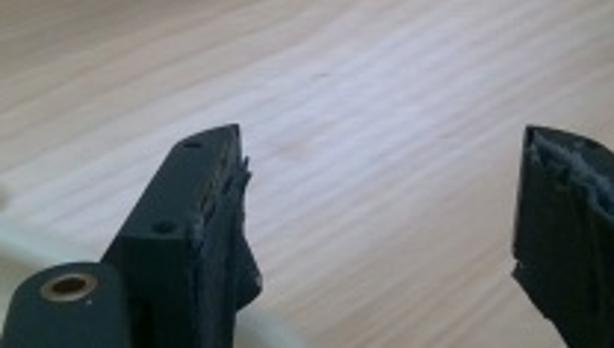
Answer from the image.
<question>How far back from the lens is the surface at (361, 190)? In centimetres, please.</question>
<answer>I'd say 19.1 centimetres.</answer>
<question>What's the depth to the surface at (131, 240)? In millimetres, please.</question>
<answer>I'd say 74 millimetres.</answer>
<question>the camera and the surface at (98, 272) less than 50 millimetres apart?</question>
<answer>No.</answer>
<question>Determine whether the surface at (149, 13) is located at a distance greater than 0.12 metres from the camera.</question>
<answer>Yes.</answer>
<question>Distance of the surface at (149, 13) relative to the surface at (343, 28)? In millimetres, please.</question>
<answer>approx 62 millimetres</answer>
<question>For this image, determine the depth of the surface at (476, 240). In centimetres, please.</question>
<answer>19.2 centimetres.</answer>
